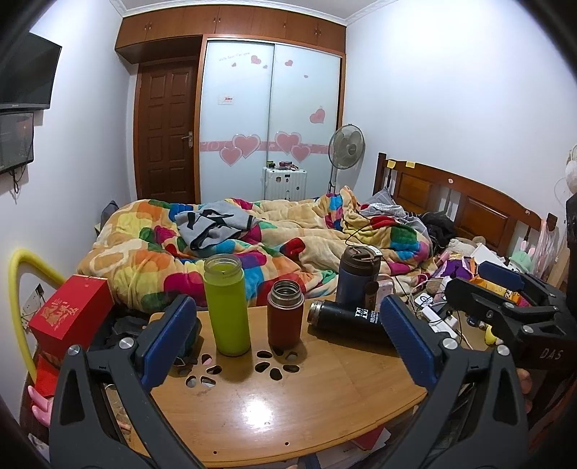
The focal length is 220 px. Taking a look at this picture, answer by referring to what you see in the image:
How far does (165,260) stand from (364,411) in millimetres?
650

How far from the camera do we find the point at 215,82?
68.71 inches

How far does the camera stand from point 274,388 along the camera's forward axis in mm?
291

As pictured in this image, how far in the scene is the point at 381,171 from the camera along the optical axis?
172.9 centimetres

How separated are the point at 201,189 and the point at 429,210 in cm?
208.0

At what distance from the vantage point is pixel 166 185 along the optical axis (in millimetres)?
2511

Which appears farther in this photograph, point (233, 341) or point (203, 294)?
point (203, 294)

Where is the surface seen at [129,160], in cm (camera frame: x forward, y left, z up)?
(218.9, 204.6, 94.1)

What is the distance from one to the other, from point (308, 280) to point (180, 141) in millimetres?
2512

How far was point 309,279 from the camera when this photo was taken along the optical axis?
2.421 ft

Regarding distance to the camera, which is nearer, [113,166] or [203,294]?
[203,294]

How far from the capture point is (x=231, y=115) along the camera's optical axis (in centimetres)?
194.8

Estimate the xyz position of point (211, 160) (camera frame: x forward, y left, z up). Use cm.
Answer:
(207.4, 78.2, 74.5)

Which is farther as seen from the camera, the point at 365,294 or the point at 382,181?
the point at 382,181

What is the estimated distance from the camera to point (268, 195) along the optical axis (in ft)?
6.317

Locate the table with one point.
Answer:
[288, 407]

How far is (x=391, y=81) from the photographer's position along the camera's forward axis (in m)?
1.414

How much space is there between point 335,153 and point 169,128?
2.027 meters

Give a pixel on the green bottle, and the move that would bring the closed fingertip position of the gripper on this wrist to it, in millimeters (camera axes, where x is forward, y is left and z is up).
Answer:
(227, 306), offset (172, 89, -71)
